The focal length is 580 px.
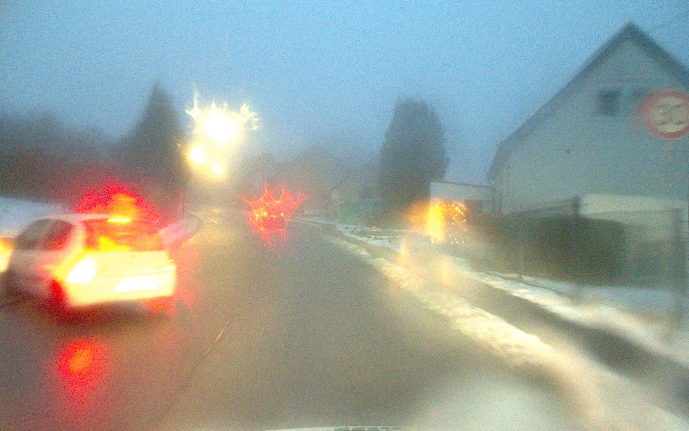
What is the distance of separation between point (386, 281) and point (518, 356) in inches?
279

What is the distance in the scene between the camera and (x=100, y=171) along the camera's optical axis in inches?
923

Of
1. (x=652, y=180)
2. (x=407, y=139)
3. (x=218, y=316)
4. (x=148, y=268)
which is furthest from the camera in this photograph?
(x=407, y=139)

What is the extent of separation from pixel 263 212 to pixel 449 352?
37795 millimetres

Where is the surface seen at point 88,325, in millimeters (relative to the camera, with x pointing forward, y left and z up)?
(7583, 3424, -1418)

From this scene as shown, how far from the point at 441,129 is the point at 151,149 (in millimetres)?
25011

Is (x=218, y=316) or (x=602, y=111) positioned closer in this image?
(x=218, y=316)

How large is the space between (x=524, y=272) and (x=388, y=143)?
26.0 meters

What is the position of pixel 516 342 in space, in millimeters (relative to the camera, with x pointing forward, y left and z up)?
(6821, -1956, -1462)

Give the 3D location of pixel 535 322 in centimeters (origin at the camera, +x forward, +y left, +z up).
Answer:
(795, -255, -144)

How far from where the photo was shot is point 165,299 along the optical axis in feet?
26.2

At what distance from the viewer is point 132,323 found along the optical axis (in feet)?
25.5

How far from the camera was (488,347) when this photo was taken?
7020 mm

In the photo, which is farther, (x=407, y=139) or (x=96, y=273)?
(x=407, y=139)

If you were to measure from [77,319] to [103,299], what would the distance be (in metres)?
0.37

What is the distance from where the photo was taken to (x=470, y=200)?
1323 inches

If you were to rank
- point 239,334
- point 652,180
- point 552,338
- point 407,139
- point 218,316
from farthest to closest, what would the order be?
point 407,139, point 652,180, point 218,316, point 239,334, point 552,338

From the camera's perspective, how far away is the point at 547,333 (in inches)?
286

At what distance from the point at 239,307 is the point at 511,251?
28.0ft

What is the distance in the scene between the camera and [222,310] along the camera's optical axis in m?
9.25

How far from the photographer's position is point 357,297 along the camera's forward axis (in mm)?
10721

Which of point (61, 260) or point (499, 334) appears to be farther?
point (61, 260)

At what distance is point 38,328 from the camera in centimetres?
754
